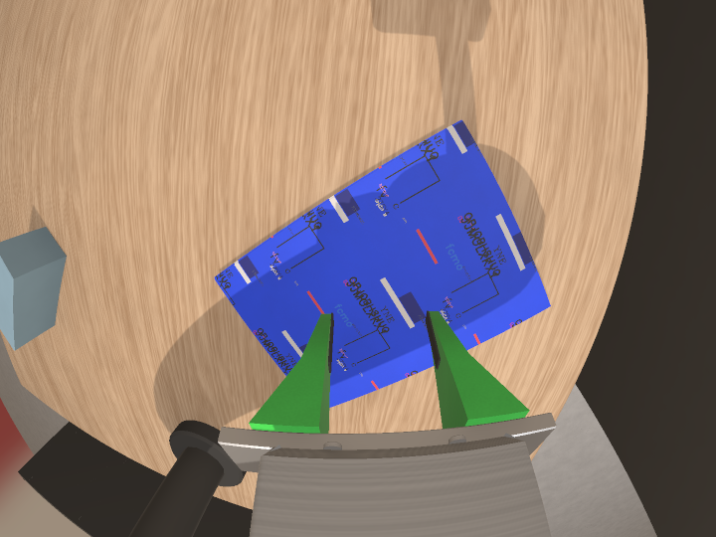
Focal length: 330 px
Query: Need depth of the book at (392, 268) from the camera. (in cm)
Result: 19 cm
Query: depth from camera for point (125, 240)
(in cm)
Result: 23 cm
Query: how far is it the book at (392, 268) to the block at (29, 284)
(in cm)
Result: 34 cm
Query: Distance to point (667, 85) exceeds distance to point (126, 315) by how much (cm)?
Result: 11 cm
